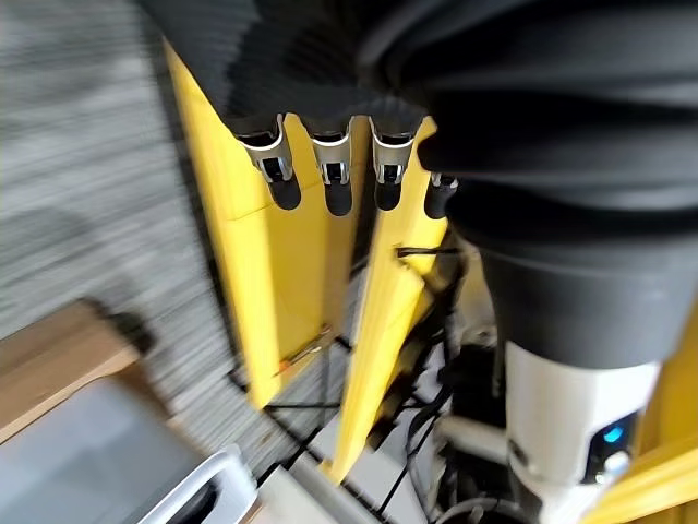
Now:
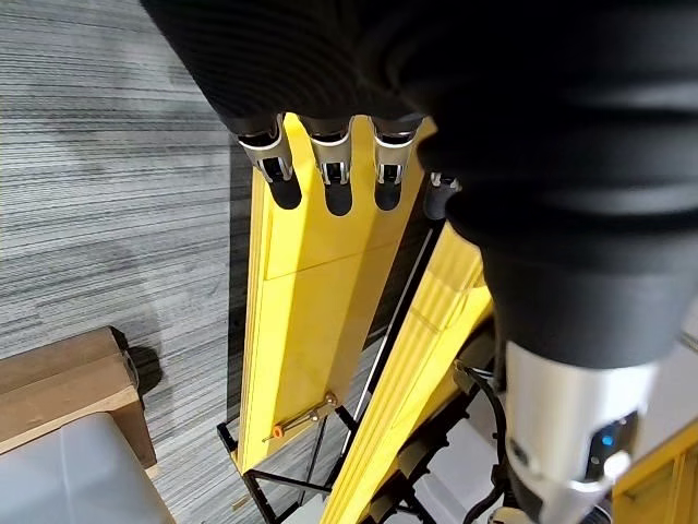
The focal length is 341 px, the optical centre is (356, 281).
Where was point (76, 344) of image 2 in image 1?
[58, 320]
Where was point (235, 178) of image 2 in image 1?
[170, 115]
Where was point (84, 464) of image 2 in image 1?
[101, 423]
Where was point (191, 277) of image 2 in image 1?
[154, 234]
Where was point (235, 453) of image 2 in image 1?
[249, 395]
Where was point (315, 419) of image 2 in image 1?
[318, 350]
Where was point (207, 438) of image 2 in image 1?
[219, 387]
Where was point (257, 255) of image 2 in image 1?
[216, 192]
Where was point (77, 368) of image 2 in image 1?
[66, 341]
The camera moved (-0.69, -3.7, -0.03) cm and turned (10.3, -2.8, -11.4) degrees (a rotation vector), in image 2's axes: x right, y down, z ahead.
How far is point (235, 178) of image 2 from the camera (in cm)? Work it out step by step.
Same point in image 1: (170, 115)
Lens distortion: small
With the camera's turn undone = (170, 115) rotated by (-10.3, 2.8, 11.4) degrees = (231, 160)
Parallax in y = 160 - 178 = -18 px
Pixels from centre = 160 - 281 = -121 px
Depth = (focal length · move down - pixels from centre · move ahead) / parallax = (341 · (-3.7) - (-121) · (-0.03)) / (-18) = (-1261.7 - 3.63) / (-18) = -1265.33 / (-18) = 70.3 cm
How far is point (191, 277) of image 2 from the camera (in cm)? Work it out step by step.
Same point in image 1: (154, 234)
Lens distortion: small
With the camera's turn undone = (154, 234) rotated by (-10.3, 2.8, 11.4) degrees = (186, 260)
Parallax in y = 260 - 277 = -17 px
Pixels from centre = 260 - 281 = -21 px
Depth = (focal length · move down - pixels from centre · move ahead) / parallax = (341 · (-3.7) - (-21) · (-0.03)) / (-17) = (-1261.7 - 0.63) / (-17) = -1262.33 / (-17) = 74.3 cm
